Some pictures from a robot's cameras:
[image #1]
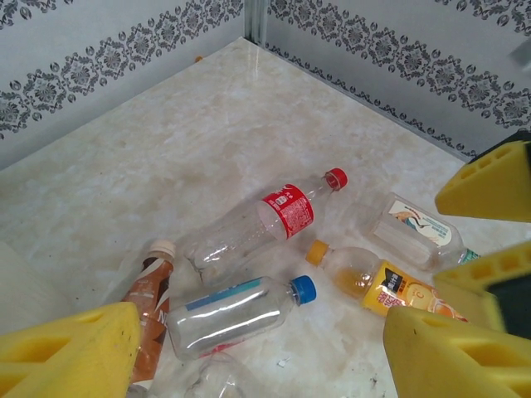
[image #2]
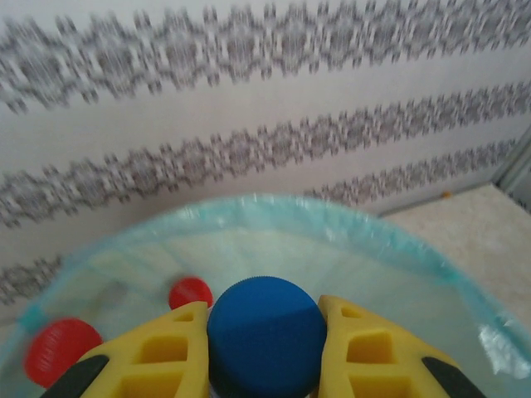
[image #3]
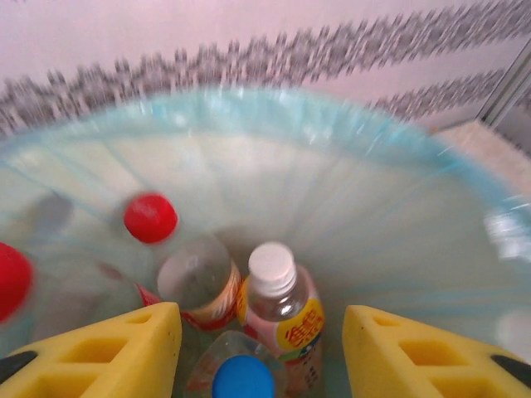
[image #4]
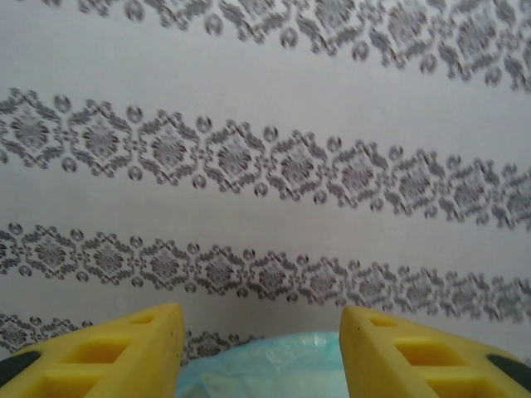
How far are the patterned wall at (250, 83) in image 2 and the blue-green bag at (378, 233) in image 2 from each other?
225 mm
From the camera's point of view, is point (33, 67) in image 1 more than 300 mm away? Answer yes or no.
Yes
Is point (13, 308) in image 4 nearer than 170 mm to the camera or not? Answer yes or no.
No
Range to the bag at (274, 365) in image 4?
178 mm
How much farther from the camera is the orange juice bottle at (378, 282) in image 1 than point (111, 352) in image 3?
282 mm
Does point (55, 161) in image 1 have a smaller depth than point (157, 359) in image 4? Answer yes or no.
No
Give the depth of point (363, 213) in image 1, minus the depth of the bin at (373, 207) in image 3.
276 mm
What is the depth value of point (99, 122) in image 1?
556 mm
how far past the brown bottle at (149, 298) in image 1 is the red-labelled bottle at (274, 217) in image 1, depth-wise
54 mm
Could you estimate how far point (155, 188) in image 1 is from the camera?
485 mm
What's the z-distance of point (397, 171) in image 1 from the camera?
523 mm
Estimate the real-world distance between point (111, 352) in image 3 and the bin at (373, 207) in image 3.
166 mm
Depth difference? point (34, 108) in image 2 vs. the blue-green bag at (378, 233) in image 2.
75 mm
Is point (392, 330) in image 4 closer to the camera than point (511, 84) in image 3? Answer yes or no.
Yes
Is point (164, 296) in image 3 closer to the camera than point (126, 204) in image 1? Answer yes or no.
Yes
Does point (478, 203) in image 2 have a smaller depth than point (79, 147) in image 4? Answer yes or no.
No
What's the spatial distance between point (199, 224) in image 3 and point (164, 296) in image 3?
58 mm
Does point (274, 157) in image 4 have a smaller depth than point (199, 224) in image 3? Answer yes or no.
No
